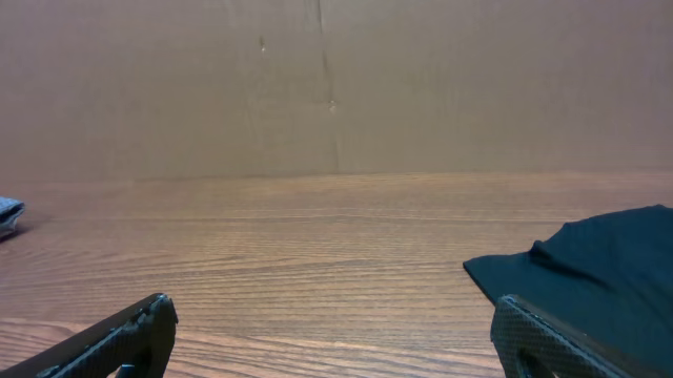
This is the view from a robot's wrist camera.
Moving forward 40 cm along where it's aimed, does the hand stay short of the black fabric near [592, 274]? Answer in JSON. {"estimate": false}
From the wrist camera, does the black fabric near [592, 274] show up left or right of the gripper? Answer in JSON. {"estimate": "right"}
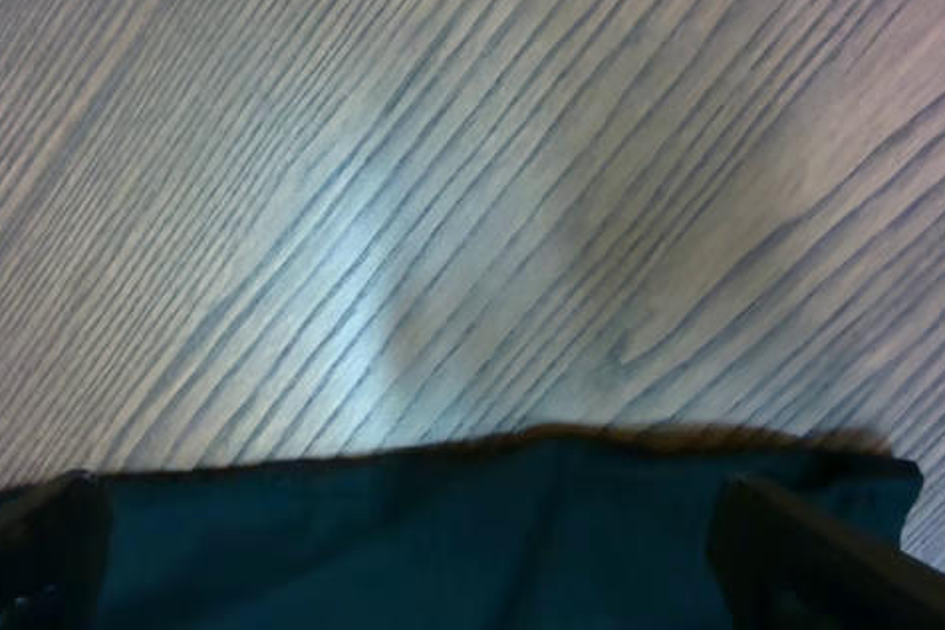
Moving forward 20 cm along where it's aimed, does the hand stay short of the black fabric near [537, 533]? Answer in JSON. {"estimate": false}
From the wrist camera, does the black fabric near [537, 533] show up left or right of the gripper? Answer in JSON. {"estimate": "right"}
